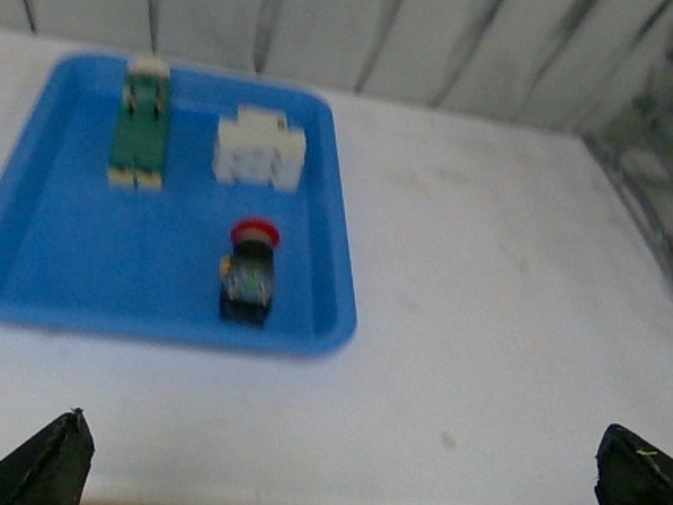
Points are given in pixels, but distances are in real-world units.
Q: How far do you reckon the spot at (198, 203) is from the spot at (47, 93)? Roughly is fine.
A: 7 inches.
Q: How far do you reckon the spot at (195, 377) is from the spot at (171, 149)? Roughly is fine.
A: 10 inches.
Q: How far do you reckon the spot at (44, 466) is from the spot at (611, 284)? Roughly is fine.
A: 23 inches.
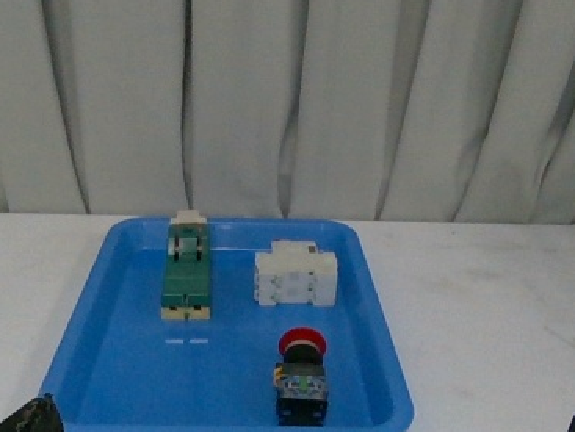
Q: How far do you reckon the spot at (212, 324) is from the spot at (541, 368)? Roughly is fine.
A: 11 inches.
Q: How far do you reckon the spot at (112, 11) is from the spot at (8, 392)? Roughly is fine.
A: 15 inches.
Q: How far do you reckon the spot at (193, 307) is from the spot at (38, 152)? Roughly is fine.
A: 11 inches.
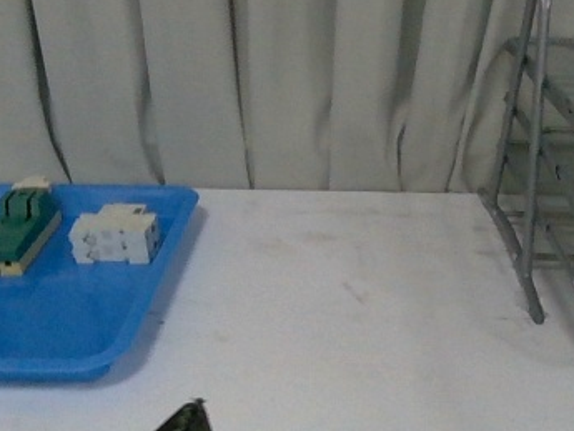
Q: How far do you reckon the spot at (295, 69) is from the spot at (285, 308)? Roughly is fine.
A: 11 inches.
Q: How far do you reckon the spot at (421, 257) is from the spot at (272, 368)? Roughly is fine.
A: 9 inches.
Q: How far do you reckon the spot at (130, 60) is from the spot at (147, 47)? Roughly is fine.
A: 1 inch.
